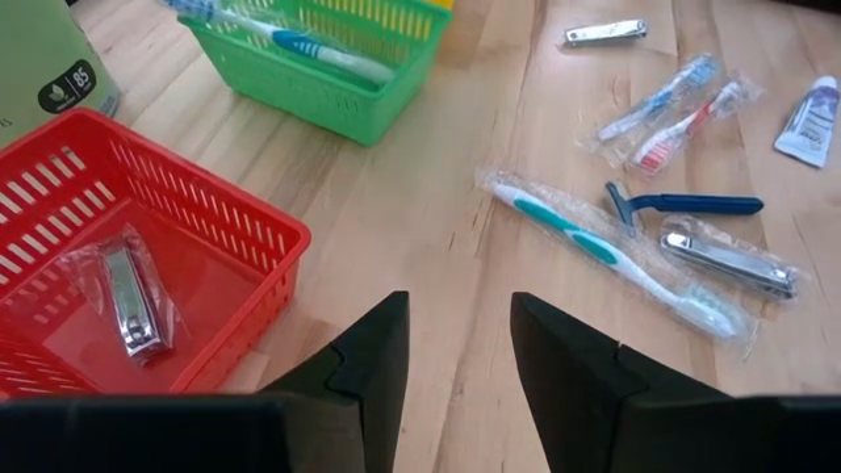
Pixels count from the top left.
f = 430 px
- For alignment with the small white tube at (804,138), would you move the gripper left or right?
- Pretty sure it's right.
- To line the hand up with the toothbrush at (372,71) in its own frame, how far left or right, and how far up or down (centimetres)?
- You'd move 4.9 cm to the left and 6.5 cm up.
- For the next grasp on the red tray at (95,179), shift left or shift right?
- Hmm, left.
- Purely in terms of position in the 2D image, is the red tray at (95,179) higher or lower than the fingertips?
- In the 2D image, the red tray at (95,179) appears higher than the fingertips.
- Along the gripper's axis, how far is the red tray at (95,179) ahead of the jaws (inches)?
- Looks like 5.3 in.
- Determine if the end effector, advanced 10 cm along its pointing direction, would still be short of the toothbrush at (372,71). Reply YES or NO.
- YES.
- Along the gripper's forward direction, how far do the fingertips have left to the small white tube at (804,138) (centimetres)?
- 25.3 cm from the fingertips.
